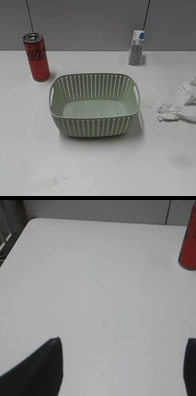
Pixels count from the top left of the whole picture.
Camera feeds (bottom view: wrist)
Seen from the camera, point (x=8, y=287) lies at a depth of 50.1 cm.
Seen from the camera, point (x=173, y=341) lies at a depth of 40.4 cm.
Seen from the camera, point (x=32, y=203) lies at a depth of 64.0 cm.
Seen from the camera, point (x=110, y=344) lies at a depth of 40.5 cm.
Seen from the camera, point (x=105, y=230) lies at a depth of 62.7 cm.
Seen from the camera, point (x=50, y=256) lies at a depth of 56.1 cm.
